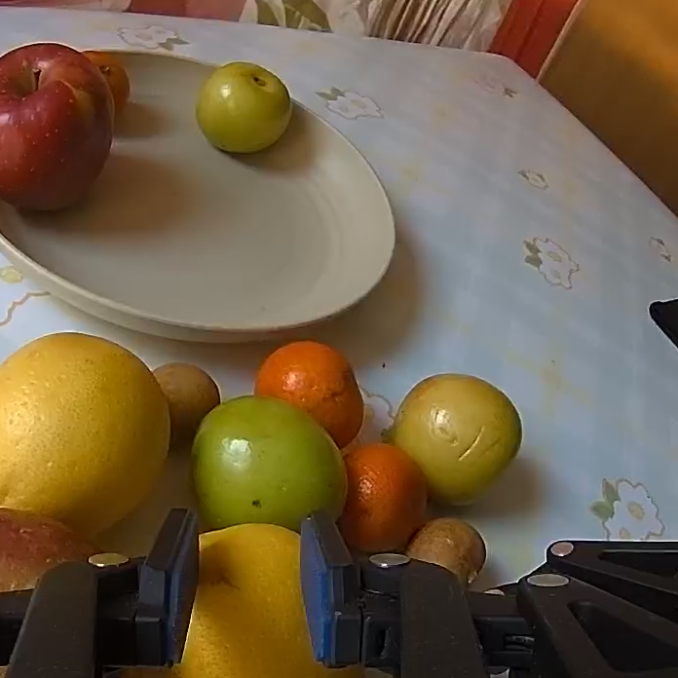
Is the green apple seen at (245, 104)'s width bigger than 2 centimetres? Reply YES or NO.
YES
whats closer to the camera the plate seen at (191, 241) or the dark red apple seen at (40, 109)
The dark red apple
